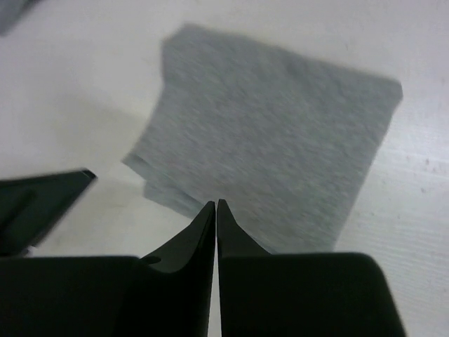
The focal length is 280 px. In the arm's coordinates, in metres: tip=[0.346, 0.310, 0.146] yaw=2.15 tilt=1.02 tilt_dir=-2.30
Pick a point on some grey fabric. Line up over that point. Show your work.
Grey fabric: at (267, 129)
Spot straight below the gripper: (270, 201)
Gap right in the image ≈ 0.000 m
Gap up in the image ≈ 0.068 m
Image right, in the arm's axes = (cos(yaw), sin(yaw)) = (cos(2.15), sin(2.15)) = (-0.547, 0.837)
Image up, in the arm's axes = (-sin(yaw), cos(yaw)) = (-0.837, -0.547)
Move = gap right · image right + gap up · image up = 0.000 · (-0.547, 0.837) + 0.068 · (-0.837, -0.547) = (-0.057, -0.037) m
Target = tip + move = (0.346, 0.310) + (-0.057, -0.037) = (0.289, 0.273) m
Distance to move = √((-0.057)² + (-0.037)²) = 0.068 m
Lined up before moving (within 0.02 m)? 0.068 ≥ 0.02, so no
